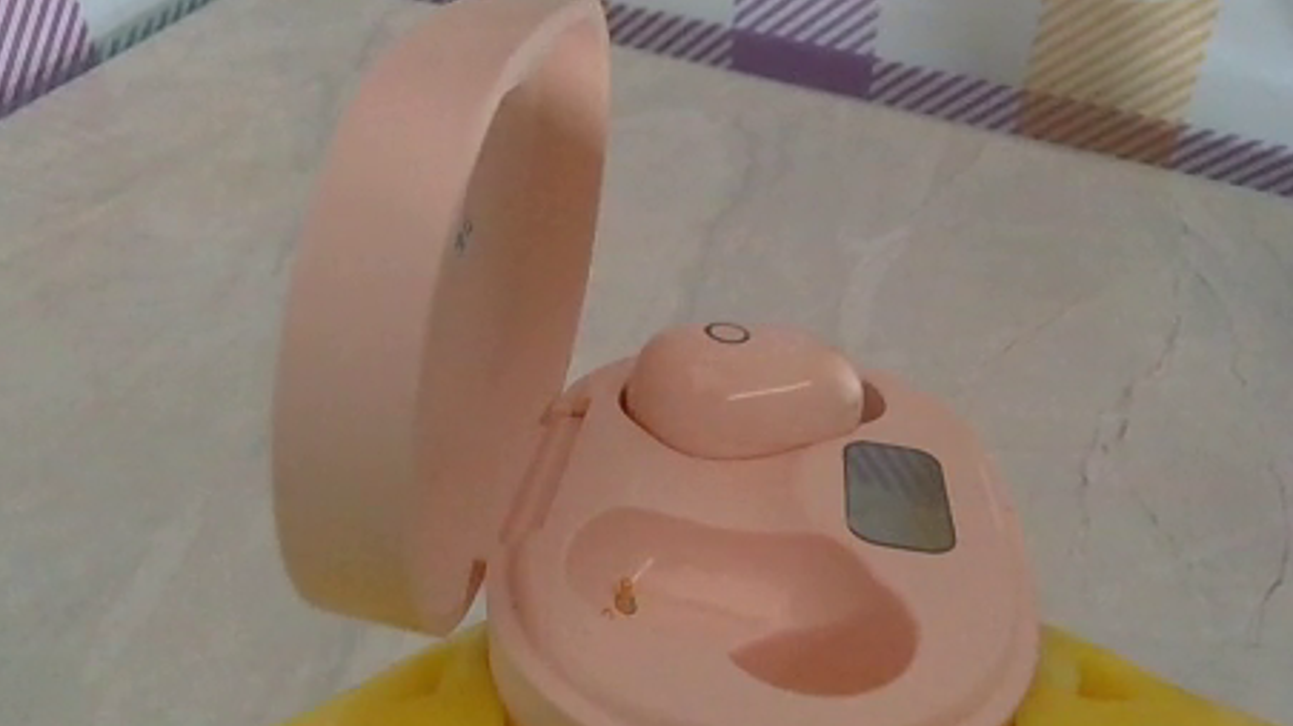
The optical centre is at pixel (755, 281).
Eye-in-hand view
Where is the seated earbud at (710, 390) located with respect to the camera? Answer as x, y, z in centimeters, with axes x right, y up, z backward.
(-0.4, -0.9, -9.4)
